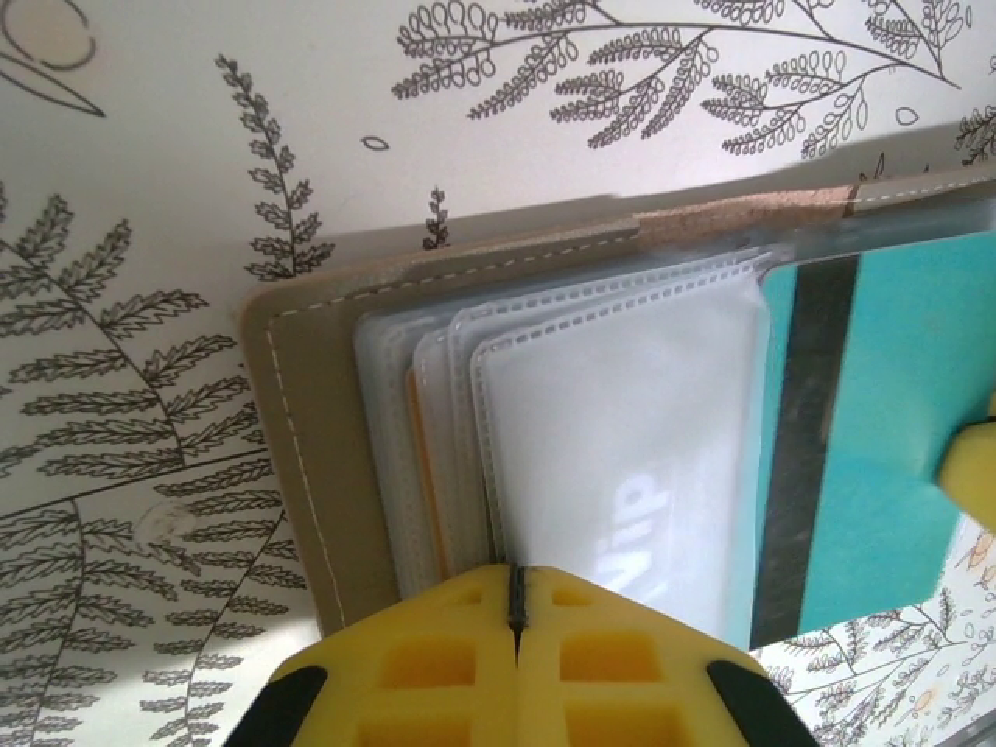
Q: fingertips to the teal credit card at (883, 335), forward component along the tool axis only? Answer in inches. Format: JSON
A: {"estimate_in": 1.1}
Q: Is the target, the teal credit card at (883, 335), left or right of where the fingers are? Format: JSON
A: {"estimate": "right"}
